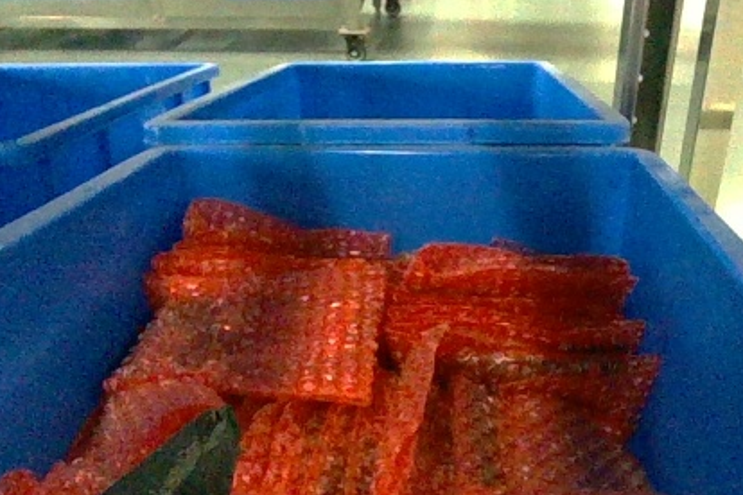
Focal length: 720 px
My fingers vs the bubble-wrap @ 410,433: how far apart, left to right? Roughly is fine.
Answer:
Left 3 centimeters.
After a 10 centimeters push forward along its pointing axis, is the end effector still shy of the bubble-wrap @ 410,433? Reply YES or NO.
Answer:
YES.
